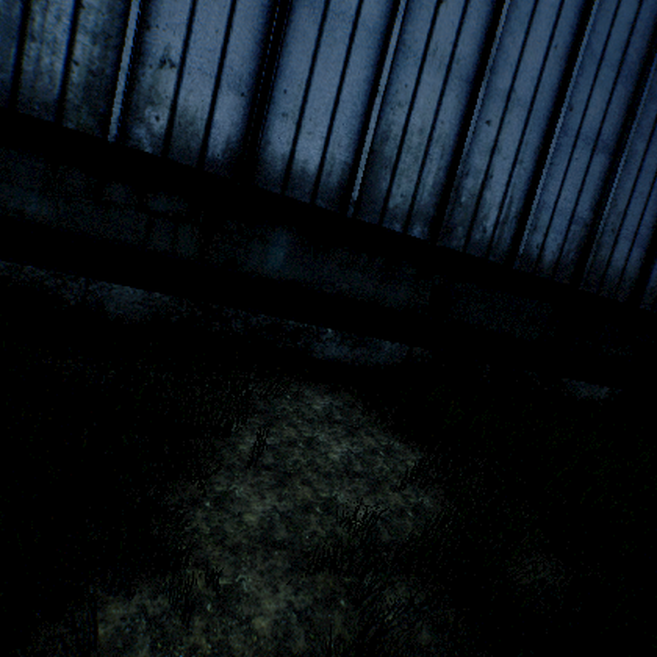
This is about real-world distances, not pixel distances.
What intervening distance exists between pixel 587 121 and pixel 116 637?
8.79 metres

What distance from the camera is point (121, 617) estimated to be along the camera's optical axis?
10.9 ft

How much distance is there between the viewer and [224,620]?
345 centimetres

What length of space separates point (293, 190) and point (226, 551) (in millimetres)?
4523

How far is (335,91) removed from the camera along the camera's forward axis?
663 cm

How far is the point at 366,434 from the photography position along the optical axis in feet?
20.3

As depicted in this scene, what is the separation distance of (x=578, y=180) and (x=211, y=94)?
5.69m

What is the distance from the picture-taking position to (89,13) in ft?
19.2

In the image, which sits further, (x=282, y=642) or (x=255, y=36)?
(x=255, y=36)

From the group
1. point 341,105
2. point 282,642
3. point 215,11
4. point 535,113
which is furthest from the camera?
point 535,113

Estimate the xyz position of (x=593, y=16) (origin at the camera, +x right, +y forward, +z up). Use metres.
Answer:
(3.98, 7.23, 4.64)

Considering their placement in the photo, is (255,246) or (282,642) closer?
(282,642)

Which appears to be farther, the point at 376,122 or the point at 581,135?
the point at 581,135

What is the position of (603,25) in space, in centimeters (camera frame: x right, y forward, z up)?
(425, 743, 464)

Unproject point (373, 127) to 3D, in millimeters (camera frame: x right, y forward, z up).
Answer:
(640, 6730, 2654)

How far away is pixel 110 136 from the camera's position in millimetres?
6014

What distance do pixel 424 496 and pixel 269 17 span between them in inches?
232

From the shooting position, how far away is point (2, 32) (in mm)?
5702

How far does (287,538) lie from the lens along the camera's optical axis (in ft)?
14.0

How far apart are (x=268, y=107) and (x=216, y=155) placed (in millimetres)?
886

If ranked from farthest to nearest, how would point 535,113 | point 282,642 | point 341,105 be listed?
point 535,113 > point 341,105 > point 282,642

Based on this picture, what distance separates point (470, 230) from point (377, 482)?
420 centimetres

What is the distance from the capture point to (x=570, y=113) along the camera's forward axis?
7.58 meters
